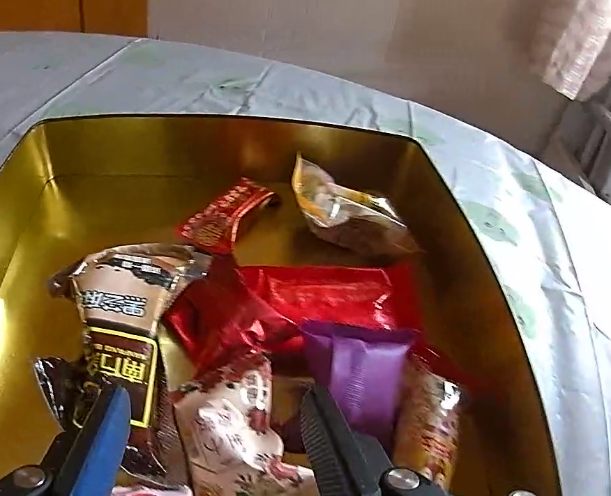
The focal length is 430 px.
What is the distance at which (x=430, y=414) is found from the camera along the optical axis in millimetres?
175

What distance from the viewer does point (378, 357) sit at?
189 millimetres

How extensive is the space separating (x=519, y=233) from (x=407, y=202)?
12.0 cm

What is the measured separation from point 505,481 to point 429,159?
0.203 m

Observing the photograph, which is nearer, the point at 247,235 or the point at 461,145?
the point at 247,235

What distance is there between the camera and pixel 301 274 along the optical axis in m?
0.235

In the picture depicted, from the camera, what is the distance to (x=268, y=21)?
123.4cm

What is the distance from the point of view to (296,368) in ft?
0.639

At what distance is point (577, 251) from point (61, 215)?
44.1cm

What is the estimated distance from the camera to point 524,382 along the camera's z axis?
174 millimetres

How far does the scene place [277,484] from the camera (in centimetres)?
15.0

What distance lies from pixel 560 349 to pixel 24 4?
1083mm

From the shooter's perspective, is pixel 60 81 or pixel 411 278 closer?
pixel 411 278

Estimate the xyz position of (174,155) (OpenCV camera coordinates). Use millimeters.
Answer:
(-89, -66, 284)

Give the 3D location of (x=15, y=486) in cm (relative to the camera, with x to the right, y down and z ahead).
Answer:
(-5.1, 4.4, 5.6)

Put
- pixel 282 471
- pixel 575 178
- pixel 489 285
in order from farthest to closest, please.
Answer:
1. pixel 575 178
2. pixel 489 285
3. pixel 282 471

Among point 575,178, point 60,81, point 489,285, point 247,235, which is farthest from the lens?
point 575,178

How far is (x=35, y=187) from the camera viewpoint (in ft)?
0.816

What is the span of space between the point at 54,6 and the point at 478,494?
1161 millimetres

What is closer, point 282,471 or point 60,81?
point 282,471

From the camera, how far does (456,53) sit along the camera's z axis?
117.0 centimetres

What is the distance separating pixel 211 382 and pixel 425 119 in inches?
15.15

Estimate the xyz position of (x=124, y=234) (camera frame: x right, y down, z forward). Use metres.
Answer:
(-0.112, -0.010, 0.250)
